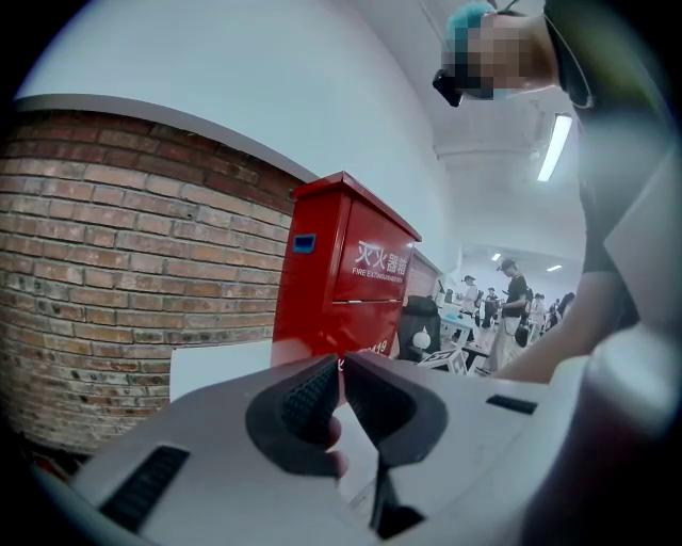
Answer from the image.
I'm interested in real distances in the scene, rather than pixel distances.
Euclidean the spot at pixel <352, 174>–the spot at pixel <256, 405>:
31.4 inches.
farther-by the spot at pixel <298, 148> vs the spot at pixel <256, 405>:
16.0 inches.
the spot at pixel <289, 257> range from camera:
14.4 inches.
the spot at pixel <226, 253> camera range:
19.0 inches.
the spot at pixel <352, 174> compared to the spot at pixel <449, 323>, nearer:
The spot at pixel <352, 174>.
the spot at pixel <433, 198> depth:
65.1 inches.
